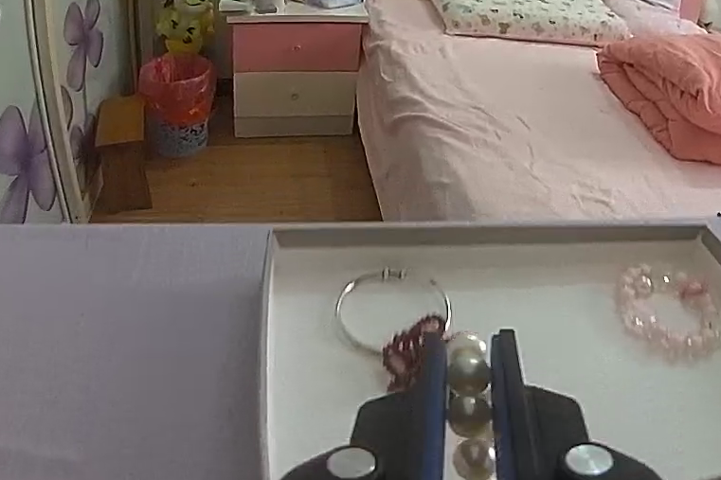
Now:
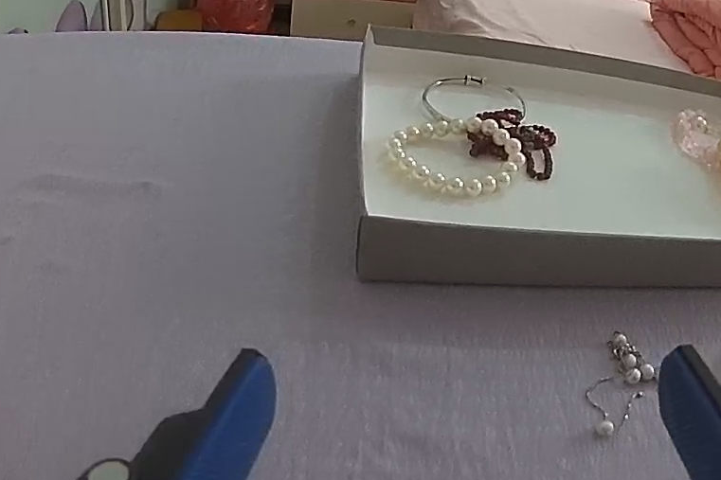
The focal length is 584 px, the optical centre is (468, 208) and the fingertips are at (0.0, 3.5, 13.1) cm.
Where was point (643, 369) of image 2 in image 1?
out of view
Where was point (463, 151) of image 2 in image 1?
[381, 386]
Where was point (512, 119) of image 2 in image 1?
[432, 333]
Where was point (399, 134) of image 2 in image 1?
[309, 373]
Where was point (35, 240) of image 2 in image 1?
out of view
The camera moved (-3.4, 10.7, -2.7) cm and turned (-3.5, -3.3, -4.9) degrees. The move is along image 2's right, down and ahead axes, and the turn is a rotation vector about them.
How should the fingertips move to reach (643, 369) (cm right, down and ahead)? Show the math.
In image 1: out of view, so can't triangulate
Estimated depth ≈ 23.0 cm
Right of the camera ≈ 7.4 cm
Down from the camera ≈ 6.7 cm
From the fingertips = (right, down, depth) - fingertips = (7.4, 6.7, 23.0) - (0.0, 3.5, 13.1) = (7.4, 3.2, 9.9) cm
Would the fingertips close on that exact spot? no
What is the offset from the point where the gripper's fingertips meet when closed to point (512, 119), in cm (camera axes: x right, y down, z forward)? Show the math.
In image 1: (432, 333)
Lens distortion: small
Without the rotation = (432, 333) rotated by (3.5, 3.3, 4.9) degrees = (457, 294)
Disparity in y = 294 - 119 = 175 px
Pixels from centre = 294 - 208 = 86 px
Depth = (focal length × move down - pixels from centre × move ahead) / disparity = (584 × 10.7 - 86 × (-2.7)) / 175 = (6248.8 - (-232.2)) / 175 = 6481 / 175 = 37.0 cm
Right of the camera = (x - centre x) × depth / focal length = (512 - 468) × 37.0 / 584 = 2.8 cm
Down from the camera = (y - centre y) × depth / focal length = (119 - 208) × 37.0 / 584 = -5.6 cm
From the fingertips = (right, down, depth) - fingertips = (2.8, -5.6, 37.0) - (0.0, 3.5, 13.1) = (2.8, -9.1, 23.9) cm
Would the fingertips close on that exact spot? no
